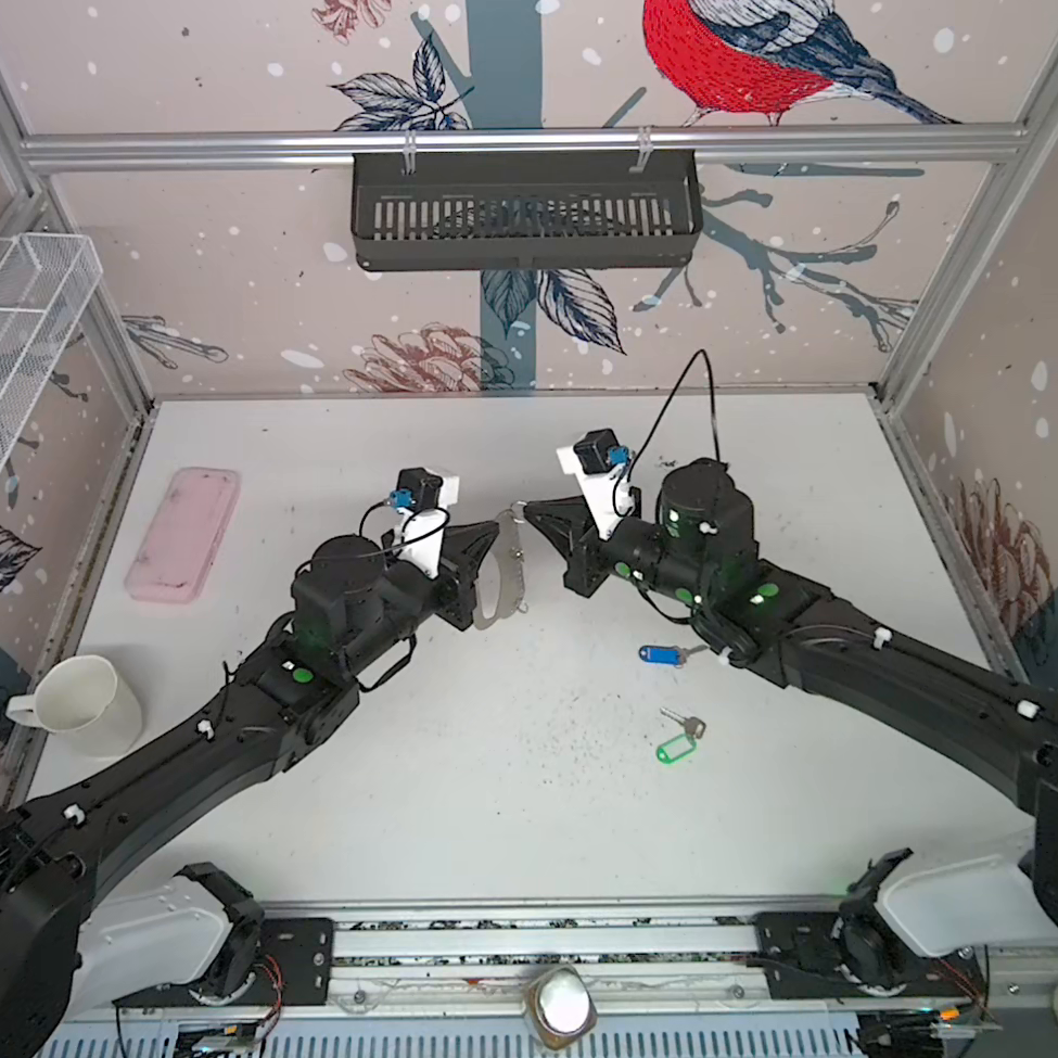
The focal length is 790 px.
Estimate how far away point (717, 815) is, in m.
0.835
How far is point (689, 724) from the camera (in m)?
0.903
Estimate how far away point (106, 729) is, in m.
0.807
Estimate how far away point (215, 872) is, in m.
0.695
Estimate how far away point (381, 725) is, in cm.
90.8
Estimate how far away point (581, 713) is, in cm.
91.3
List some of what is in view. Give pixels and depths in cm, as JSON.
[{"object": "green tagged key", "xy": [676, 748], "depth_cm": 88.3}, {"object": "white paper cup", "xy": [79, 689], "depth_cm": 82.8}, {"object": "pink plastic case", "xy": [174, 562], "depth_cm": 103.0}]
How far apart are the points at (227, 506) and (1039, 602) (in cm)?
104.1
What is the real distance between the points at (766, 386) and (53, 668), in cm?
108.4
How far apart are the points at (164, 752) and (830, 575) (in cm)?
84.7
